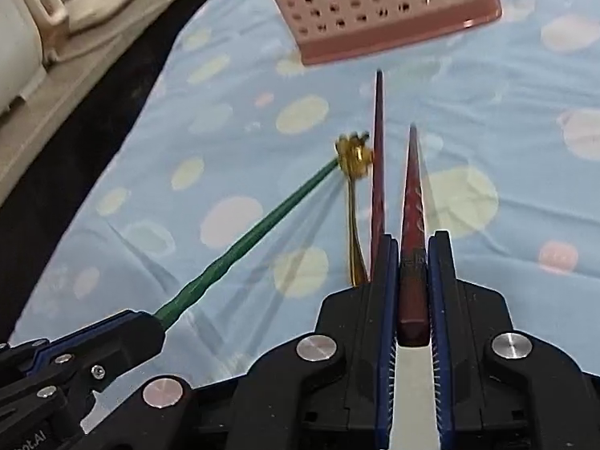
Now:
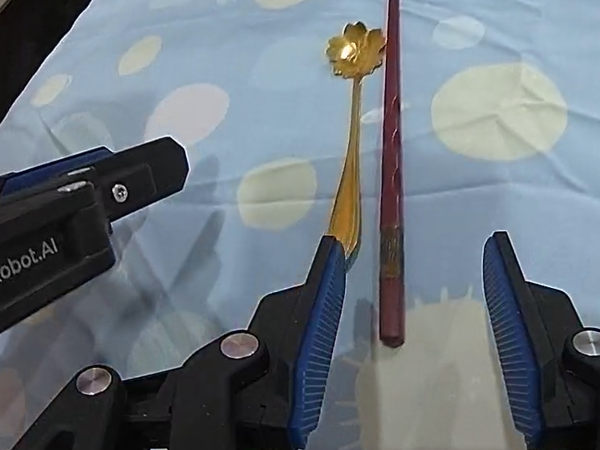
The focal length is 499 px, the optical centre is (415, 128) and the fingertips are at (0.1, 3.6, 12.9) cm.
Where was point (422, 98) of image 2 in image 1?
[398, 199]
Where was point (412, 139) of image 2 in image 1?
[391, 230]
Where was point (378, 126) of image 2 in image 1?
[368, 221]
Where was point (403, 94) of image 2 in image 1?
[385, 197]
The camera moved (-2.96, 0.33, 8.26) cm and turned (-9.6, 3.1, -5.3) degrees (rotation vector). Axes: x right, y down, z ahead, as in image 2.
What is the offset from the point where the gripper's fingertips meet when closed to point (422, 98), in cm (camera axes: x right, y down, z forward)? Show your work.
Match in image 1: (398, 199)
Lens distortion: small
Without the rotation = (398, 199) rotated by (9.6, -3.1, 5.3) degrees = (369, 112)
Disparity in x = 369 − 422 = -53 px
Pixels from centre = 369 − 415 = -46 px
Depth = (focal length × move right − pixels from centre × move ahead) / disparity = (499 × (-2.96) − (-46) × 8.26) / (-53) = (-1477.04 − (-379.96)) / (-53) = -1097.08 / (-53) = 20.7 cm
Right of the camera = (x − centre x) × depth / focal length = (422 − 415) × 20.7 / 499 = 0.3 cm
Down from the camera = (y − centre y) × depth / focal length = (98 − 128) × 20.7 / 499 = -1.2 cm
From the fingertips = (right, down, depth) − fingertips = (0.3, -1.2, 20.7) − (0.1, 3.6, 12.9) = (0.2, -4.8, 7.8) cm
Between the fingers? no
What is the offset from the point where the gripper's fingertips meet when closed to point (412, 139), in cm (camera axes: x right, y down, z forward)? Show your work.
Match in image 1: (391, 230)
Lens distortion: small
Without the rotation = (391, 230) rotated by (9.6, -3.1, 5.3) degrees = (359, 142)
Disparity in x = 359 − 412 = -53 px
Pixels from centre = 359 − 415 = -56 px
Depth = (focal length × move right − pixels from centre × move ahead) / disparity = (499 × (-2.96) − (-56) × 8.26) / (-53) = (-1477.04 − (-462.56)) / (-53) = -1014.48 / (-53) = 19.1 cm
Right of the camera = (x − centre x) × depth / focal length = (412 − 415) × 19.1 / 499 = -0.1 cm
Down from the camera = (y − centre y) × depth / focal length = (139 − 128) × 19.1 / 499 = 0.4 cm
From the fingertips = (right, down, depth) − fingertips = (-0.1, 0.4, 19.1) − (0.1, 3.6, 12.9) = (-0.2, -3.2, 6.2) cm
Between the fingers? no
